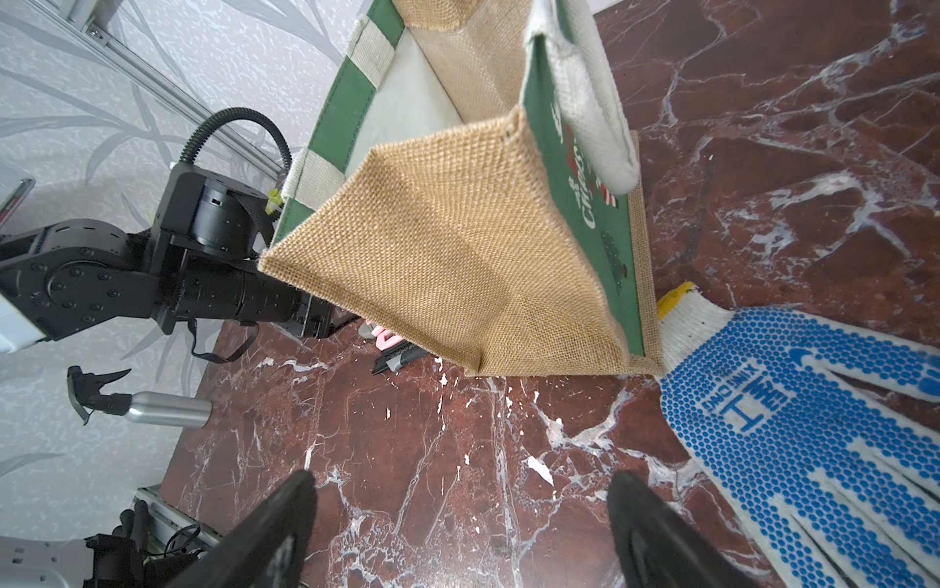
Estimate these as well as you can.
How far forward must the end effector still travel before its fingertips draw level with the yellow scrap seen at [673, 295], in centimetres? 19.1
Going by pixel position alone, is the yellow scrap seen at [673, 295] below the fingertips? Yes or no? No
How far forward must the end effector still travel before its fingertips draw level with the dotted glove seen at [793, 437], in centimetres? 9.4
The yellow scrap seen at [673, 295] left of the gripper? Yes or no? No
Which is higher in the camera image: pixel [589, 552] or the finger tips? The finger tips
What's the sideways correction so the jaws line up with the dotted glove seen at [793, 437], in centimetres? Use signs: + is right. 21.9
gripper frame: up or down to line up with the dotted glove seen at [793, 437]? down
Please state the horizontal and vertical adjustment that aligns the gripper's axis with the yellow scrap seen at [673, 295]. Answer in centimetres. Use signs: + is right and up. (18.2, -3.7)
